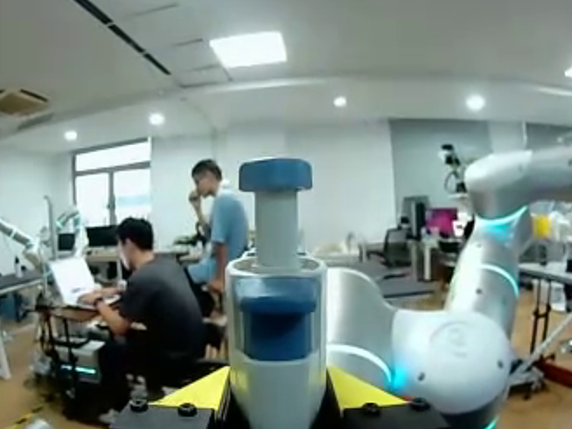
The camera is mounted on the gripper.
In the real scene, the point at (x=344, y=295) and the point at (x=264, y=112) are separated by 4.79 metres, point to point.
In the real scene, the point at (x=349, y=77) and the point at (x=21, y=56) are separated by 3.17 metres, point to point.
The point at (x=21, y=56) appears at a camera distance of 2.26 metres.
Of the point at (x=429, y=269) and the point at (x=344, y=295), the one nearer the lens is the point at (x=344, y=295).
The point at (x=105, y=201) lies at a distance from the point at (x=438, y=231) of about 5.17 metres.
